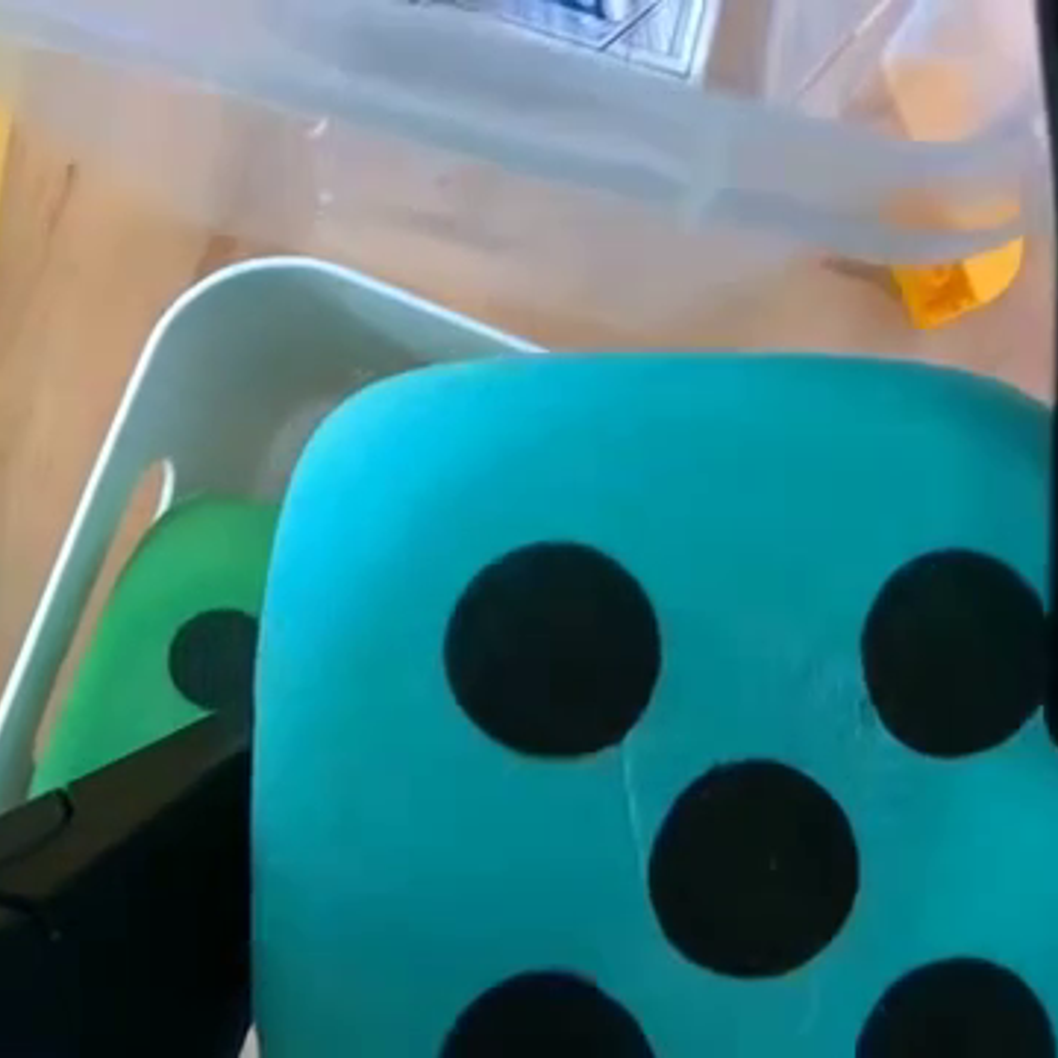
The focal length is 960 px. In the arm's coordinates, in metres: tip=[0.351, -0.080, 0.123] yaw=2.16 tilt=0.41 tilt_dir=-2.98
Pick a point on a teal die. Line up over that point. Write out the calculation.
Teal die: at (730, 768)
Going straight down, the gripper lands at: (692, 703)
Gap right in the image: about -0.006 m (measured parallel to the ground, though from here the point appears right of the landing spot)
Gap up in the image: about -0.001 m
Image right, in the arm's axes = (cos(yaw), sin(yaw)) = (cos(2.16), sin(2.16)) = (-0.556, 0.831)
Image up, in the arm's axes = (-sin(yaw), cos(yaw)) = (-0.831, -0.556)
Move = gap right * image right + gap up * image up = -0.006 * (-0.556, 0.831) + (-0.001) * (-0.831, -0.556) = (0.004, -0.004) m
New position = tip + move = (0.351, -0.080) + (0.004, -0.004) = (0.355, -0.084) m
Length of the move = sqrt(0.004^2 + (-0.004)^2) = 0.006 m
Lined up to begin with (within 0.02 m)? 0.006 < 0.02, so yes
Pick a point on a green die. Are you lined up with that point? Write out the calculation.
Green die: at (174, 662)
Going straight down, the gripper lands at: (692, 703)
Gap right in the image: about -0.071 m
Gap up in the image: about 0.000 m
Image right, in the arm's axes = (cos(yaw), sin(yaw)) = (cos(2.16), sin(2.16)) = (-0.556, 0.831)
Image up, in the arm's axes = (-sin(yaw), cos(yaw)) = (-0.831, -0.556)
Move = gap right * image right + gap up * image up = -0.071 * (-0.556, 0.831) + 0.000 * (-0.831, -0.556) = (0.039, -0.059) m
New position = tip + move = (0.351, -0.080) + (0.039, -0.059) = (0.390, -0.139) m
Length of the move = sqrt(0.039^2 + (-0.059)^2) = 0.071 m
Lined up (within 0.02 m)? 0.071 >= 0.02, so no
